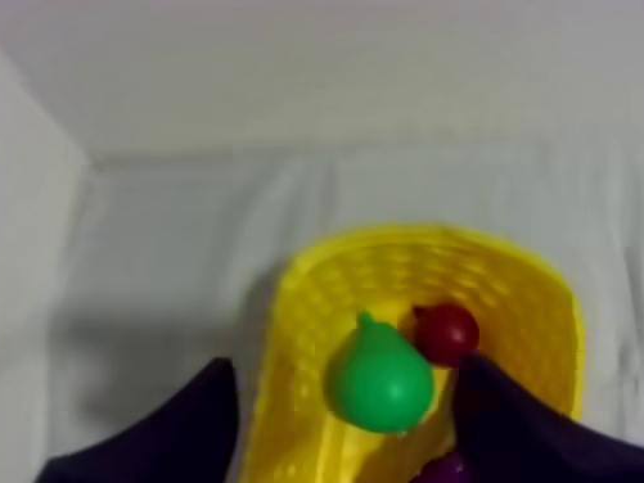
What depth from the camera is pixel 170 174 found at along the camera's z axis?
508mm

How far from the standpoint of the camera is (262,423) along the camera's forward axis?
294 millimetres

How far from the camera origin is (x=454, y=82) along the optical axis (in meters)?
0.41

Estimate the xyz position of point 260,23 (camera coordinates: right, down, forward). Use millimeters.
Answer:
(-49, -171, 362)

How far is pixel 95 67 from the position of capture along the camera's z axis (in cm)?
39.9

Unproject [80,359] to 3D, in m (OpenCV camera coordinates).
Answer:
(-0.238, 0.115, 0.439)

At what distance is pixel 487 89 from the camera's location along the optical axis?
41.0 centimetres

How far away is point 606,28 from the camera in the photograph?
33.3cm

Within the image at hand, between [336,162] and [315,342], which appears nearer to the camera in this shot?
[315,342]

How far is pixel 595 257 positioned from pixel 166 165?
443mm

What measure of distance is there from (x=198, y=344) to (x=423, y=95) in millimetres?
300

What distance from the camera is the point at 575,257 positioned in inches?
16.16

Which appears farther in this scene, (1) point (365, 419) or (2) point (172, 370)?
(2) point (172, 370)

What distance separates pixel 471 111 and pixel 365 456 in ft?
1.04

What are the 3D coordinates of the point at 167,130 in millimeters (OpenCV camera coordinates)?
(-157, -113, 481)

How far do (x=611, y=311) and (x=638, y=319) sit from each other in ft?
0.10

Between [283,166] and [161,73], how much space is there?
0.15m

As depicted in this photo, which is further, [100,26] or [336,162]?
[336,162]

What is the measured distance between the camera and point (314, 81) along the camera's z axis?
16.48 inches

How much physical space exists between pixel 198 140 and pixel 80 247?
172 millimetres

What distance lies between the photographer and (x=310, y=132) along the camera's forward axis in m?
0.47
